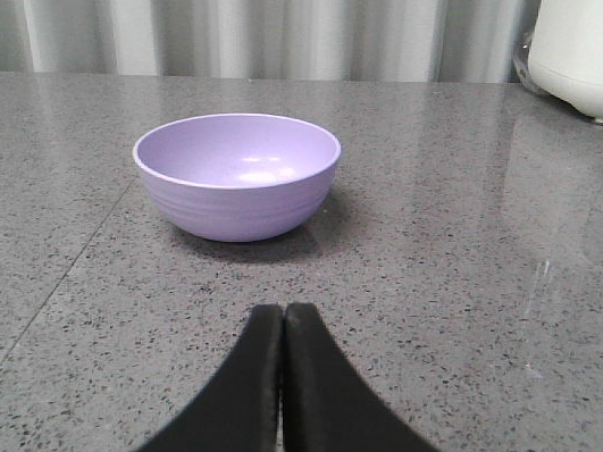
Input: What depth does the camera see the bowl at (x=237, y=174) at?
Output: The bowl at (x=237, y=174) sits about 42.3 cm away.
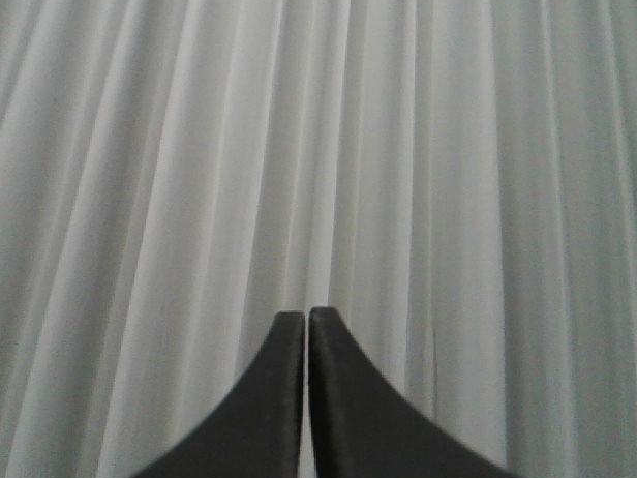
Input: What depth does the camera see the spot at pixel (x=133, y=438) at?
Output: The spot at pixel (x=133, y=438) sits about 81.6 cm away.
